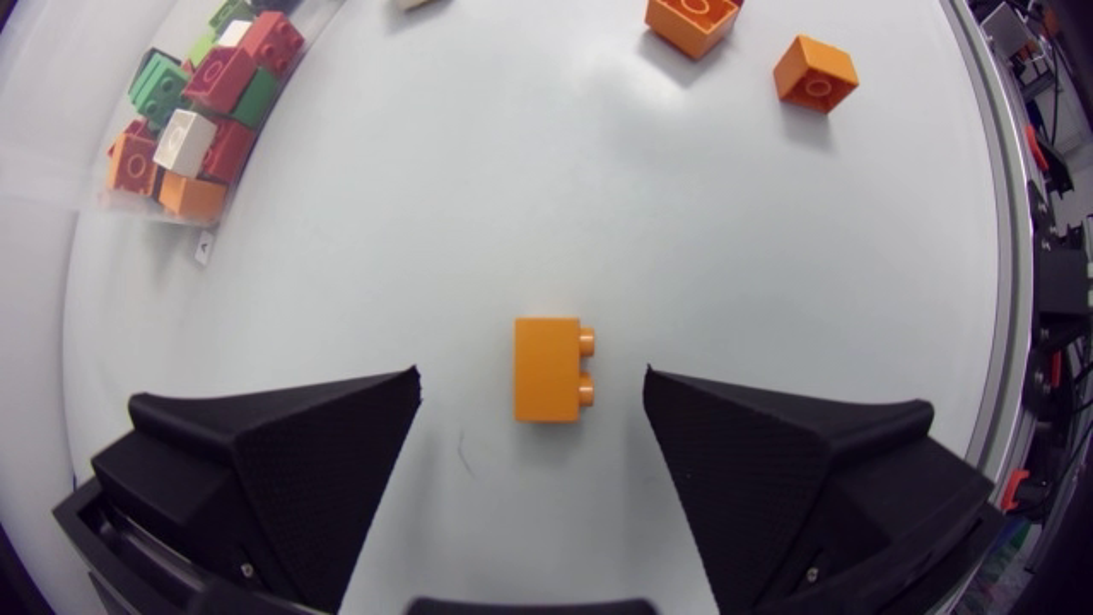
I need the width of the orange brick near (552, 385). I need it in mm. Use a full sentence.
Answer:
The real width of the orange brick near (552, 385) is roughly 19 mm.
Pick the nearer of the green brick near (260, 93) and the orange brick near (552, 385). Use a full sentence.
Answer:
Of the green brick near (260, 93) and the orange brick near (552, 385), the lower depth value goes to the orange brick.
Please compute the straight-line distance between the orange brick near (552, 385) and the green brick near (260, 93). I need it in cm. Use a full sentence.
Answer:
The direct distance between the orange brick near (552, 385) and the green brick near (260, 93) works out to 20.8 cm.
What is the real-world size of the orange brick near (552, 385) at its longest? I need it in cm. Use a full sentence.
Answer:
The maximum extent of the orange brick near (552, 385) is roughly 3.1 cm.
